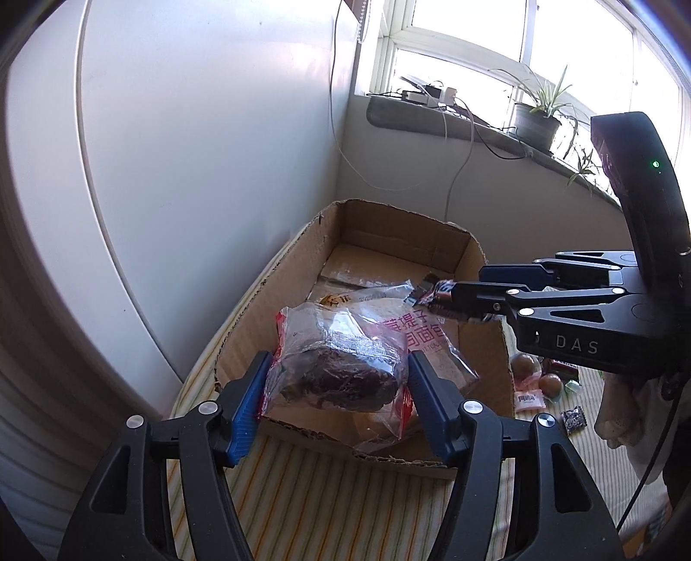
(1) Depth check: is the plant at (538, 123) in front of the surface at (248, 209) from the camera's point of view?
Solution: No
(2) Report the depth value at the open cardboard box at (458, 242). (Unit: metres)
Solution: Roughly 0.287 metres from the viewpoint.
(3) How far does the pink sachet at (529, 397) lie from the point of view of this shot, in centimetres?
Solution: Roughly 18.6 centimetres.
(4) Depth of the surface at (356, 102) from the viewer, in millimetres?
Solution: It's about 523 millimetres away.
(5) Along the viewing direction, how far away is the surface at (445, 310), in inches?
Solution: I'd say 6.6 inches.
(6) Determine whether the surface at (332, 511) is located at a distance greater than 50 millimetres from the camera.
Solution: Yes
